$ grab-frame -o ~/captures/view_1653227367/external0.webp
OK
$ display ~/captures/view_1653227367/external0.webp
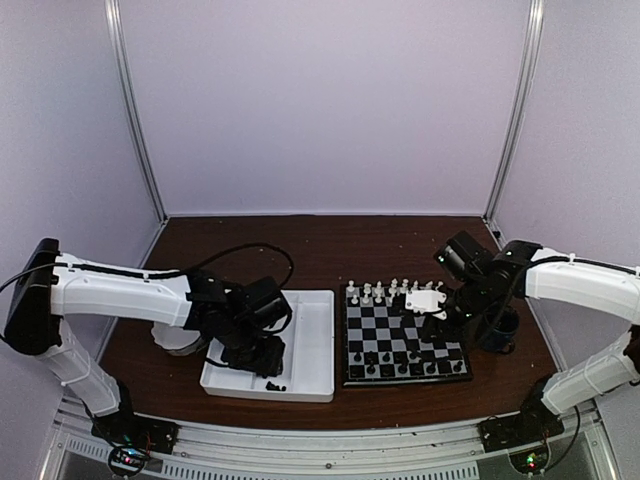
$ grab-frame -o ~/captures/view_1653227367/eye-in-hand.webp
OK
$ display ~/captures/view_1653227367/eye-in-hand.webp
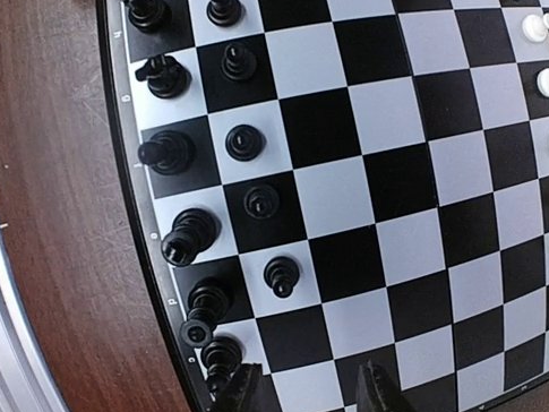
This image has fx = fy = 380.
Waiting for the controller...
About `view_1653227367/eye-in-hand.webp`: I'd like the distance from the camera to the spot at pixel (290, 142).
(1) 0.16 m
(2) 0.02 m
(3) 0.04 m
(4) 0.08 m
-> (1) 0.16 m
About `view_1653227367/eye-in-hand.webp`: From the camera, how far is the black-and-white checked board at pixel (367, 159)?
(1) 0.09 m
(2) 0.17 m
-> (2) 0.17 m
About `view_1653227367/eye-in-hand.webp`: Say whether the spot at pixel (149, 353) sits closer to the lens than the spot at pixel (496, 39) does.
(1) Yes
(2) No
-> (2) No
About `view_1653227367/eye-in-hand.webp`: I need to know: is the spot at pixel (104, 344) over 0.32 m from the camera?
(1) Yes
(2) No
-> (2) No
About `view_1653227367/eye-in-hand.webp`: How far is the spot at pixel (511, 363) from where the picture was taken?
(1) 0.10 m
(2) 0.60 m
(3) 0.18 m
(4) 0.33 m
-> (3) 0.18 m
